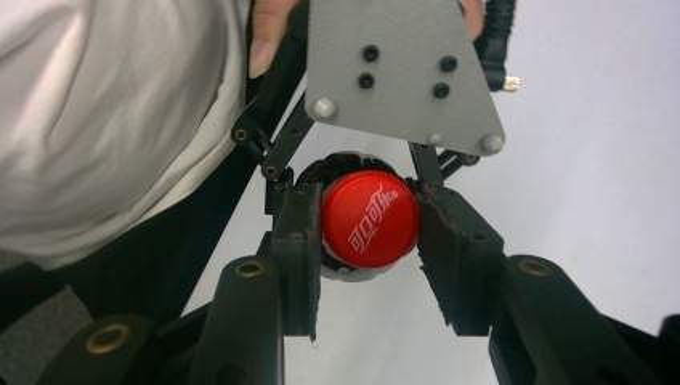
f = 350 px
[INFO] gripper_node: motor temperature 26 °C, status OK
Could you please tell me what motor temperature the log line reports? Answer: It is 26 °C.
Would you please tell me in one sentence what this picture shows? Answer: Seen from above, a bottle with a round red cap with white lettering sits between the dark jaws of a gripper, with a grey metal plate, part of a person's hand and some white fabric nearby.
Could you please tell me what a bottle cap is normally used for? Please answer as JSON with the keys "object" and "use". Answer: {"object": "bottle cap", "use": "Sealing a bottle so that its contents do not spill and stay fresh."}
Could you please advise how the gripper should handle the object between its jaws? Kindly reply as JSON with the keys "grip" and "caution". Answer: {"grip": "Hold it evenly from both sides with gentle, steady pressure.", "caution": "Keep it upright and avoid squeezing hard, in case it deforms or leaks."}
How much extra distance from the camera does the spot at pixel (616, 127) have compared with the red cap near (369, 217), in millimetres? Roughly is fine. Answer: 246
